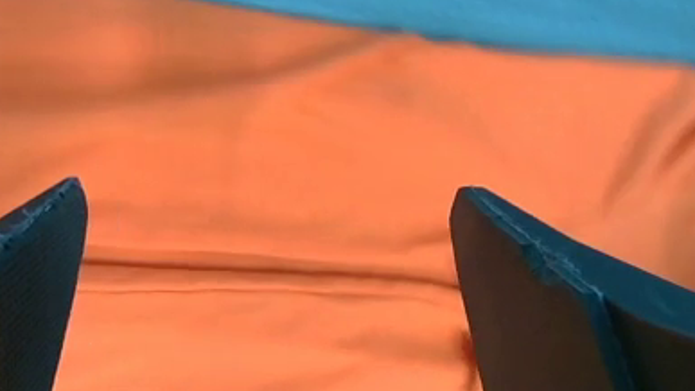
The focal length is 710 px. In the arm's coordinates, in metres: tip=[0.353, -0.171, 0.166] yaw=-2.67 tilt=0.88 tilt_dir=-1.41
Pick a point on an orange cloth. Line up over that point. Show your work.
Orange cloth: pixel (266, 327)
Where the gripper would land: (150, 144)
Gap right in the image: about 0.051 m
Gap up in the image: about -0.084 m
Image right, in the arm's axes = (cos(yaw), sin(yaw)) = (cos(-2.67), sin(-2.67)) = (-0.891, -0.454)
Image up, in the arm's axes = (-sin(yaw), cos(yaw)) = (0.454, -0.891)
Move = gap right * image right + gap up * image up = 0.051 * (-0.891, -0.454) + (-0.084) * (0.454, -0.891) = (-0.084, 0.052) m
New position = tip + move = (0.353, -0.171) + (-0.084, 0.052) = (0.269, -0.119) m
Distance to move = sqrt((-0.084)^2 + 0.052^2) = 0.099 m
Already lined up (within 0.02 m)? 0.099 >= 0.02, so no
